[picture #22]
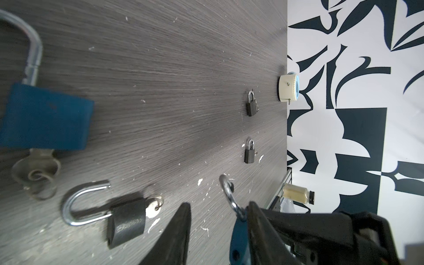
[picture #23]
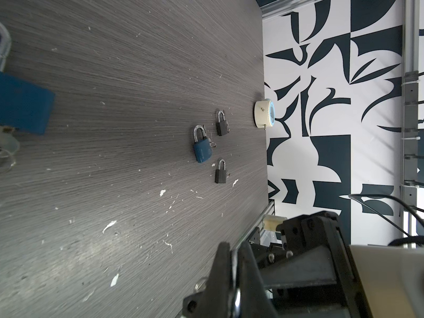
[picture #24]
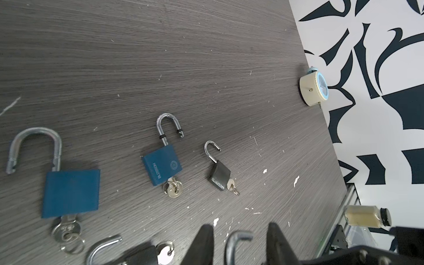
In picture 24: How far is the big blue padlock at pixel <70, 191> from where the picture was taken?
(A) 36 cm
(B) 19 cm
B
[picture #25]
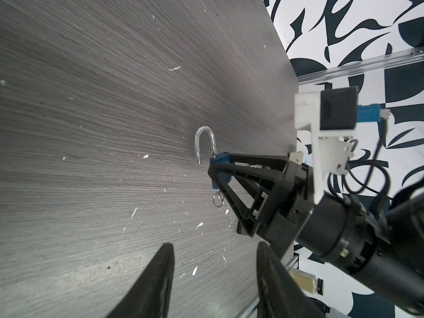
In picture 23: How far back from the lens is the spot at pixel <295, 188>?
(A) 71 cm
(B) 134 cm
A
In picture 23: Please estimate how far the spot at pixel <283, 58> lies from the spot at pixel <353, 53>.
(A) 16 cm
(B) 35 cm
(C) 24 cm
C
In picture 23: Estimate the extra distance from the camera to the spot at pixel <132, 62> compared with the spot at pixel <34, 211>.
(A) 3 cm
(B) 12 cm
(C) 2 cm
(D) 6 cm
D
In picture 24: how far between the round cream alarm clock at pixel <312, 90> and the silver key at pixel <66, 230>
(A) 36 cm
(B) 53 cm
B
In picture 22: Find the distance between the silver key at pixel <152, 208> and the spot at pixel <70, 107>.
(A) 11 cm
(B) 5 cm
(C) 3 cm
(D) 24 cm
A
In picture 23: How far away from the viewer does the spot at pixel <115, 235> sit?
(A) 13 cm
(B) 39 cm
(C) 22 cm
C
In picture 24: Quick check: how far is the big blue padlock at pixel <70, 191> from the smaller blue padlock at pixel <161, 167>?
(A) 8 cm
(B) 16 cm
A
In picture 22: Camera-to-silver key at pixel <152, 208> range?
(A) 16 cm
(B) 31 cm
A
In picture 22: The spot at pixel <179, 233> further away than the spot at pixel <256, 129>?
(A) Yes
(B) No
B
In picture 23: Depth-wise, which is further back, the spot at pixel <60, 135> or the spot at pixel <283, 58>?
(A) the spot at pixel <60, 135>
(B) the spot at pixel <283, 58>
B
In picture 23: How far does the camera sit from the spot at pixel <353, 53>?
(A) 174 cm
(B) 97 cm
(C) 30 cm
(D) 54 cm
D
